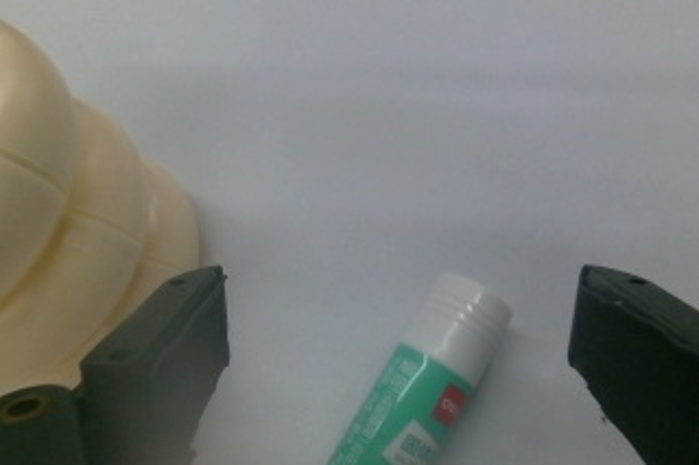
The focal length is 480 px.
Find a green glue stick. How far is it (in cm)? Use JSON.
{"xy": [389, 446], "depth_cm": 12.4}
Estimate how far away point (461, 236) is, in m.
0.168
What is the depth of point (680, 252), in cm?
15.0
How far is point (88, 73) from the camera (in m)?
0.248
